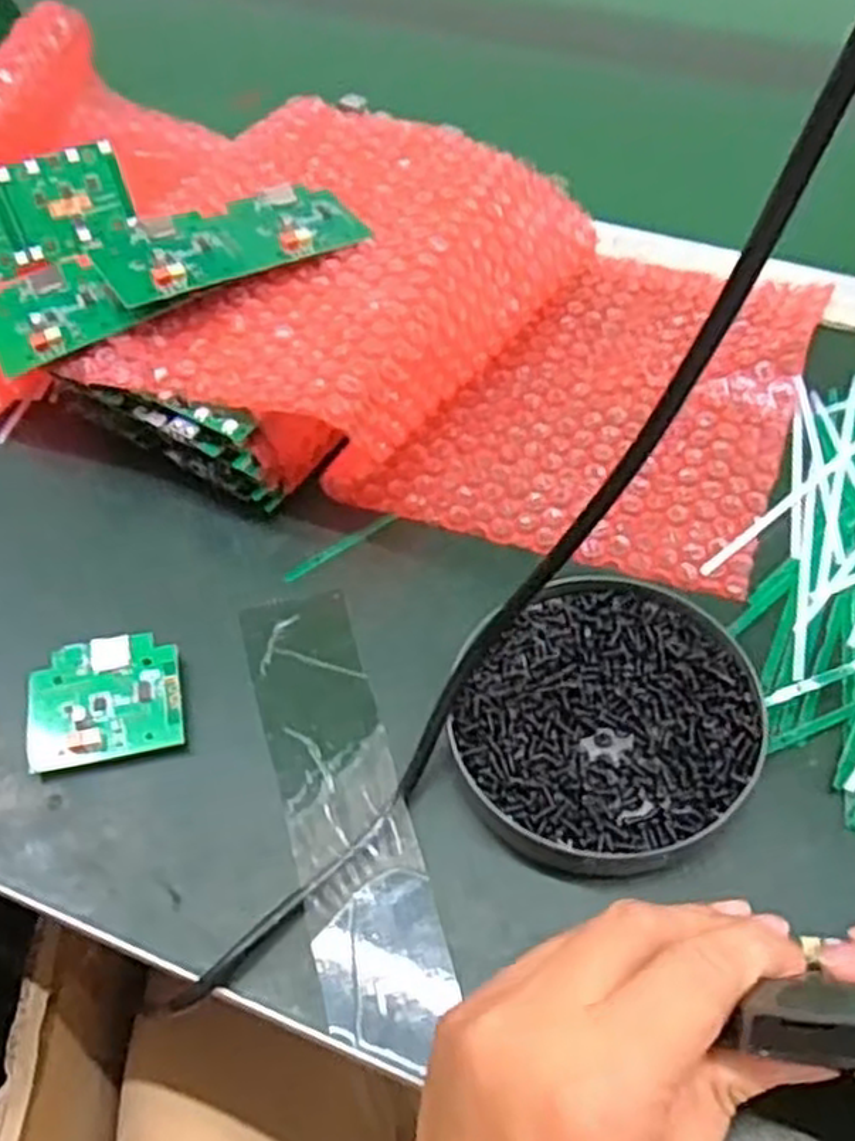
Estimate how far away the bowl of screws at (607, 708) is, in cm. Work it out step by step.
Opposite edges: (446, 732), (768, 732)
Actual size ≈ 12.1 cm
Apparent size = 768 − 446 = 322 px
Focal length ≈ 960 px
Distance = focal length × actual size ÷ apparent size = 960 × 12.1 ÷ 322 = 36.1 cm
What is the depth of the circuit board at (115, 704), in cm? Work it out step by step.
Opposite edges: (25, 711), (185, 711)
Actual size ≈ 6.4 cm
Apparent size = 185 − 25 = 160 px
Distance = focal length × actual size ÷ apparent size = 960 × 6.4 ÷ 160 = 38.4 cm
